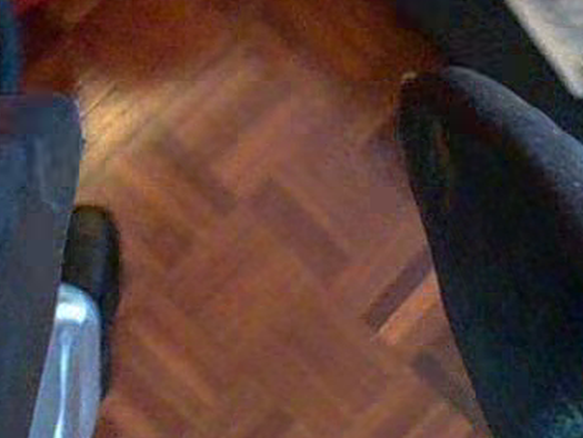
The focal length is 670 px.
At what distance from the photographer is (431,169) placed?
0.306ft

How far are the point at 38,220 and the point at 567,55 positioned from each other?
546 millimetres

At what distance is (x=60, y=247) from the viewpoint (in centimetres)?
8.8

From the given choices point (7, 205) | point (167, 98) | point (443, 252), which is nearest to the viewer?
point (7, 205)

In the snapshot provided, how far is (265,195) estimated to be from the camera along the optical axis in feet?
2.202

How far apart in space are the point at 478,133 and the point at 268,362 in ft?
2.079

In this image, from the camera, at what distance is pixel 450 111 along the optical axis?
8.5 cm

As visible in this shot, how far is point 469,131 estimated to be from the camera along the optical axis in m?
0.081

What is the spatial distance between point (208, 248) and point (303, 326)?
12.6 cm

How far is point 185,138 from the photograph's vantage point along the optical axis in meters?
0.658

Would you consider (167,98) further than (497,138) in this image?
Yes

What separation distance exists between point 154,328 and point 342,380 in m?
0.201

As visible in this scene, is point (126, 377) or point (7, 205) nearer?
point (7, 205)

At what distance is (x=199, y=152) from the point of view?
661mm

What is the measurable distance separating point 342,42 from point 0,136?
2.034 ft

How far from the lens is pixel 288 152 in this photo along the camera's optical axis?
26.35 inches

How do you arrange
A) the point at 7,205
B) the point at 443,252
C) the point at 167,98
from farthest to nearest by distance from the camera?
the point at 167,98 → the point at 443,252 → the point at 7,205

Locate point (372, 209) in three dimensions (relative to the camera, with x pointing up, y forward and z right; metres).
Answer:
(0.012, 0.690, 0.083)

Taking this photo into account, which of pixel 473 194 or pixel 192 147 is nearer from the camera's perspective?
pixel 473 194

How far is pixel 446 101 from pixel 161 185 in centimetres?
59.2

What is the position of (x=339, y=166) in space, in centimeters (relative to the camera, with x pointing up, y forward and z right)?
(5.5, 67.6, 4.8)

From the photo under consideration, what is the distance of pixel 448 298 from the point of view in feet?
0.299

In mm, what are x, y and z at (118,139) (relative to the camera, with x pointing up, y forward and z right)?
(80, 648, -174)
